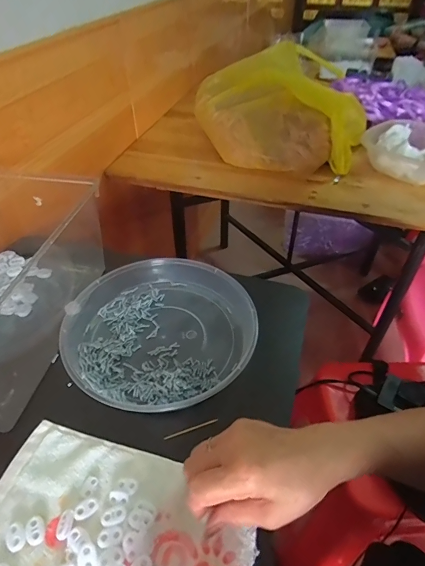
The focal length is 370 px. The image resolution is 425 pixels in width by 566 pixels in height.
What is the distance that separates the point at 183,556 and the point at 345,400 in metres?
0.50

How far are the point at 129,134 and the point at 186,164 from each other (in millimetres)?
200

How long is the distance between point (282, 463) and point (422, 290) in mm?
1137

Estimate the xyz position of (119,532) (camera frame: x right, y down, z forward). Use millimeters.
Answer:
(-80, 215, 317)

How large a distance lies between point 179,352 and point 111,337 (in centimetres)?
9.3

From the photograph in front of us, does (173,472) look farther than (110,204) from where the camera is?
No

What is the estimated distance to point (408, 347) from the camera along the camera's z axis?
1.13 m

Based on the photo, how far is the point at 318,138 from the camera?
810 millimetres

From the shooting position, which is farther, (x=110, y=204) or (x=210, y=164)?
(x=110, y=204)

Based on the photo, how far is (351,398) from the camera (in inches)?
28.45

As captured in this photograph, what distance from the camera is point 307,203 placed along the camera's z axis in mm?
765

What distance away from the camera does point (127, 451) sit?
1.217ft

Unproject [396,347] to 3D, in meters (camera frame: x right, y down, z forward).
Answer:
(0.624, 0.218, 1.246)

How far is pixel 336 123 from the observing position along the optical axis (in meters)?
0.79

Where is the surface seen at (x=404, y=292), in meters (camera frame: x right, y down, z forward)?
(0.592, 0.029, 1.133)

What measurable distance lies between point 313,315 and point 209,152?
0.73m

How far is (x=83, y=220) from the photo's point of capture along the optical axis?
526 mm

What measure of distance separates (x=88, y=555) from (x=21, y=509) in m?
0.08

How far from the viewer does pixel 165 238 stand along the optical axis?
3.933ft

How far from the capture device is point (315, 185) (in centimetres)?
80.4

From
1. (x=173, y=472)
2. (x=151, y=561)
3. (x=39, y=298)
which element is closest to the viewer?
(x=151, y=561)

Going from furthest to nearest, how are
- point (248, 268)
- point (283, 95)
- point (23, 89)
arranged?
point (248, 268)
point (283, 95)
point (23, 89)

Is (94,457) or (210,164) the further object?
(210,164)
